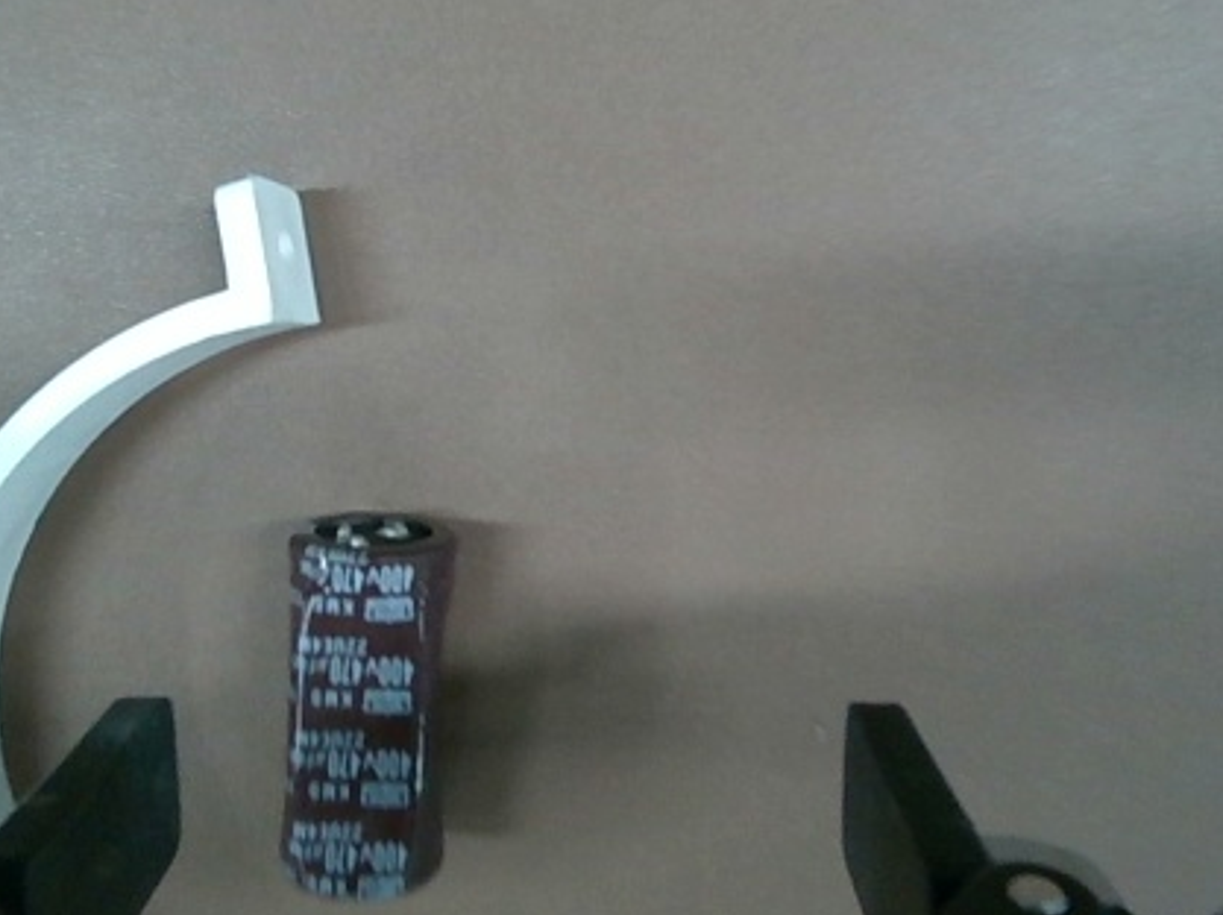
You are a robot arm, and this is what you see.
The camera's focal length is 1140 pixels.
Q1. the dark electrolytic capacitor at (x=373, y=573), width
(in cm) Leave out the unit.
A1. 2.4

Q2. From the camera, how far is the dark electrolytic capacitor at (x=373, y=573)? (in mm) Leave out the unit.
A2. 189

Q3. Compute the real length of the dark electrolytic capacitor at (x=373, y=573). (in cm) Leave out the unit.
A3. 6.5

